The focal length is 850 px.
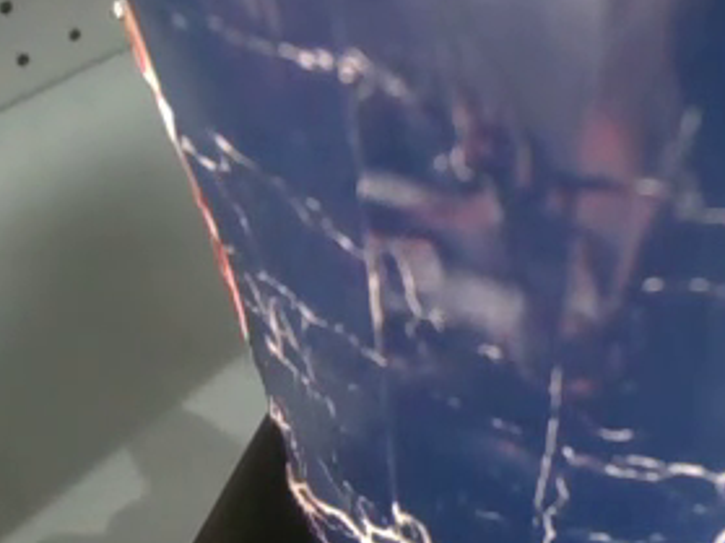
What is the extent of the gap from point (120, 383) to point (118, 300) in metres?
0.03

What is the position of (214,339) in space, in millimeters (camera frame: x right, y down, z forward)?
(-51, 24, 305)

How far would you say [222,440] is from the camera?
0.921ft

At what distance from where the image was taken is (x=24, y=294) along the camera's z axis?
30.9cm

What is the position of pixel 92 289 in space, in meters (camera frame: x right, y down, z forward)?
(-0.093, 0.007, 0.313)

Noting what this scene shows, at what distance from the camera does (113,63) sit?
0.39 meters

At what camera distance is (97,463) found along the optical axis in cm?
27.2

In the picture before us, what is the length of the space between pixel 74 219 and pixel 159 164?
0.04 m

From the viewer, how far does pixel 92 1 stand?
0.38 m

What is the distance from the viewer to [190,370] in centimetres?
29.6

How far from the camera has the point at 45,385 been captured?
0.941 ft

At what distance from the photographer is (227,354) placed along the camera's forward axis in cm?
30.1

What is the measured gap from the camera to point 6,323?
0.30m

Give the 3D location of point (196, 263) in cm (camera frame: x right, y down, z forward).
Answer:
(-6.0, -0.2, 32.5)
